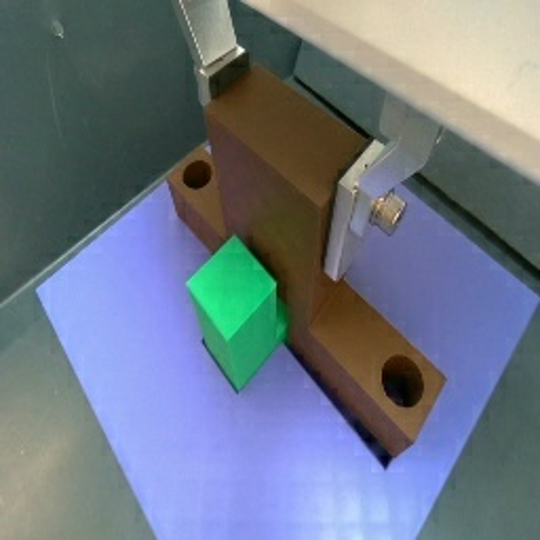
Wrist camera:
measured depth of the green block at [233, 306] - 14.6 centimetres.
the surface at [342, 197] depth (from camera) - 11.0 centimetres.
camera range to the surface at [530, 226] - 26.7 centimetres.
